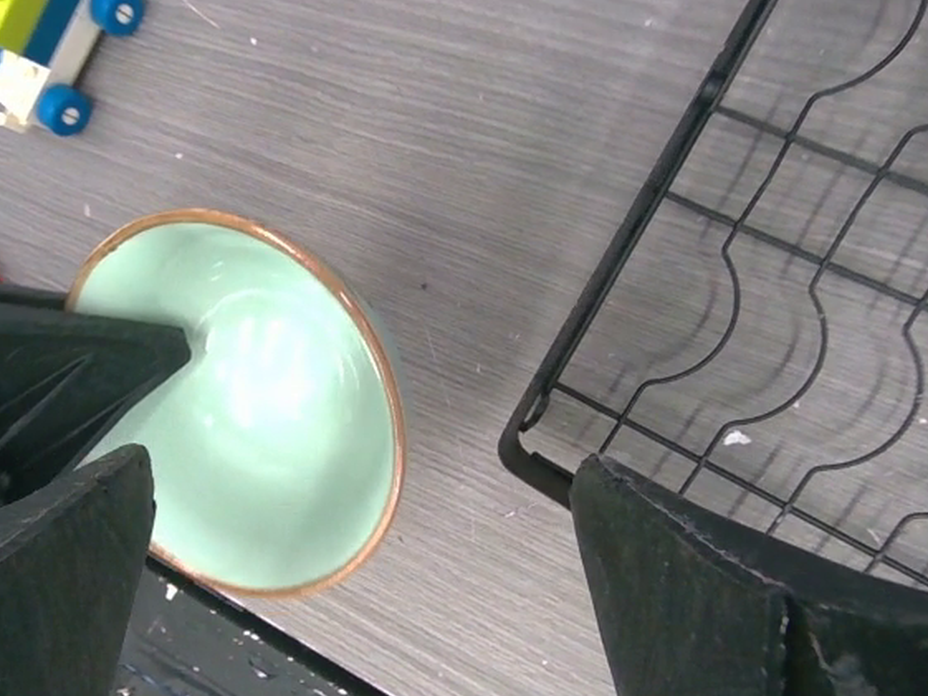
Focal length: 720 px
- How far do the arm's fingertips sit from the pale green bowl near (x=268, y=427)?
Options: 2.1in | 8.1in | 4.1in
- 4.1in
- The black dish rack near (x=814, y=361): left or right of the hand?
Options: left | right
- right
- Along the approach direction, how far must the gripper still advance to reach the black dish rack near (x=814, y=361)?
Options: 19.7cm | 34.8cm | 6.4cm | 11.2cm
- 11.2cm
